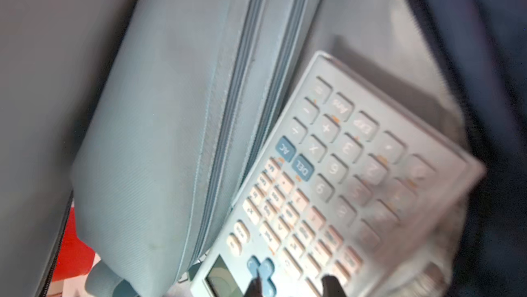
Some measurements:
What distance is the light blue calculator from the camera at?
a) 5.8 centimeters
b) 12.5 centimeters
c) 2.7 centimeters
b
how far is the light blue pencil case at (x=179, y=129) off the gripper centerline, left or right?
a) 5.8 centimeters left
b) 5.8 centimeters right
a
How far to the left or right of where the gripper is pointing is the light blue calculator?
1.8 centimeters right
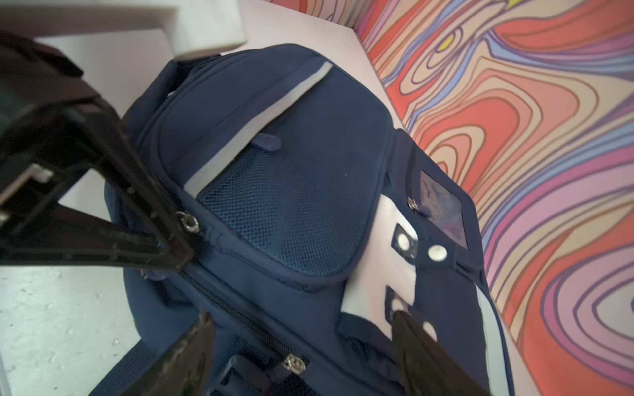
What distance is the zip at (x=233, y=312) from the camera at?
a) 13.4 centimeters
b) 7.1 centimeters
a
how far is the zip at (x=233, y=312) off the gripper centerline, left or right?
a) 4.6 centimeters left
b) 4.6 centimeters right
a
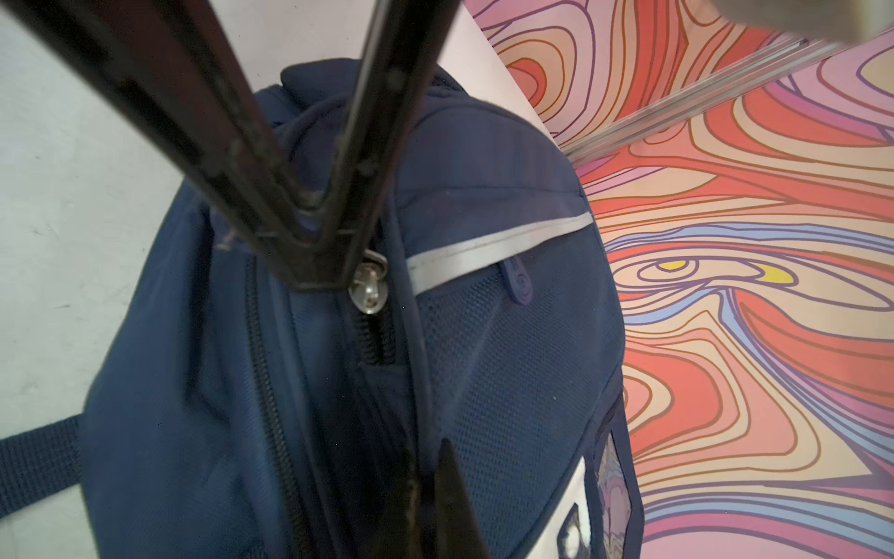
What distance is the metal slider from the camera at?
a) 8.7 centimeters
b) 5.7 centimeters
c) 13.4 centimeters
a
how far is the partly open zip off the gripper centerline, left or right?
1.8 centimeters left
